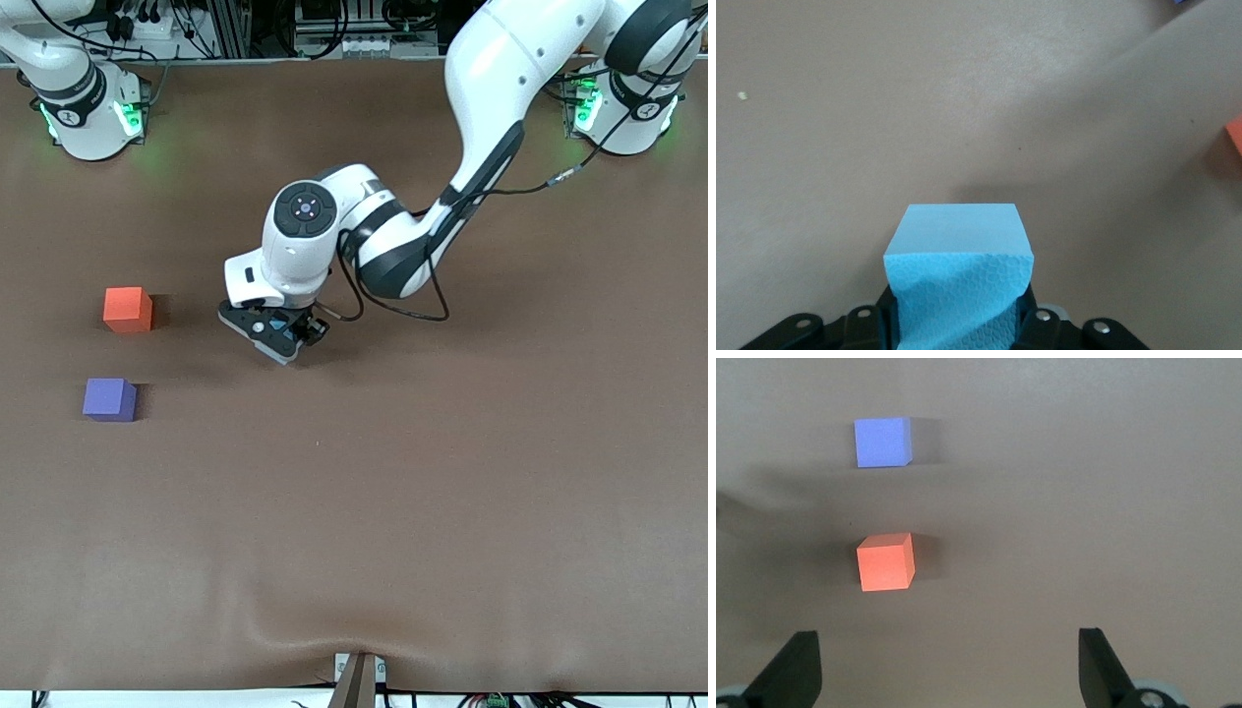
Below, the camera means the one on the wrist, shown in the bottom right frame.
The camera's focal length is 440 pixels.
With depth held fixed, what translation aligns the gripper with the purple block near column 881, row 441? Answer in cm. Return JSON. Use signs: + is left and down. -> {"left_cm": 10.5, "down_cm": -5.9}
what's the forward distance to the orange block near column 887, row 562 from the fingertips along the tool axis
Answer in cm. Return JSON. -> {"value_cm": 40.7}
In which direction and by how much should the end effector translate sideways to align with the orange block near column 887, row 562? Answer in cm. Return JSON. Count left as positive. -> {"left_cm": 10.6}
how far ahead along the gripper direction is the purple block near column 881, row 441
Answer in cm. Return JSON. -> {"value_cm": 39.2}
